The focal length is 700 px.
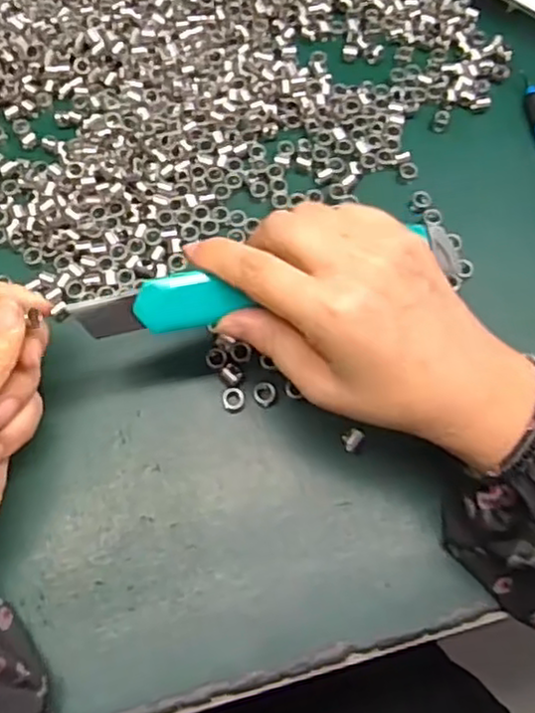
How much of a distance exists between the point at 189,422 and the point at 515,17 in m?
0.344

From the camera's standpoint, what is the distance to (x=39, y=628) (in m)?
0.335

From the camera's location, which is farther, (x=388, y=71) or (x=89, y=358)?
(x=388, y=71)

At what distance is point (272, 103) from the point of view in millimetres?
412

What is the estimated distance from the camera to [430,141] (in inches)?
16.77

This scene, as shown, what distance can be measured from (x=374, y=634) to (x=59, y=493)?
0.155 metres

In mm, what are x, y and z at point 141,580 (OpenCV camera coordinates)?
(-59, 98, 342)

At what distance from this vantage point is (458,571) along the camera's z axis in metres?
0.349

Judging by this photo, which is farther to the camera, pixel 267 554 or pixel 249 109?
pixel 249 109

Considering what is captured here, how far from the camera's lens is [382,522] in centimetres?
35.3

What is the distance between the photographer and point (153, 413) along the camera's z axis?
363 mm

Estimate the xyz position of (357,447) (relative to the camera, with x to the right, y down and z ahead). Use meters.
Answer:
(0.043, 0.041, 0.360)

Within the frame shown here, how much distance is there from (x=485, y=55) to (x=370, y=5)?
0.275 ft

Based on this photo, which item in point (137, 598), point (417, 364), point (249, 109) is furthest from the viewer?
point (249, 109)

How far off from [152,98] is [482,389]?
0.831 ft

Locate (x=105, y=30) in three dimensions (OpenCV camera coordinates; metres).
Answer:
(-0.103, -0.206, 0.405)

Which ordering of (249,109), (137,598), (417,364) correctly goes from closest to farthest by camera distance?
(417,364), (137,598), (249,109)

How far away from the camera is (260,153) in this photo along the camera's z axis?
404 mm

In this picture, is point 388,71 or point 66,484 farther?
point 388,71

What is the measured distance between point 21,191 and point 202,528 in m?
0.210

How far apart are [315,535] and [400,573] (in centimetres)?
4.0

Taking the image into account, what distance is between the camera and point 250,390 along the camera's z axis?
36.2cm

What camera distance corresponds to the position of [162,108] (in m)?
0.400
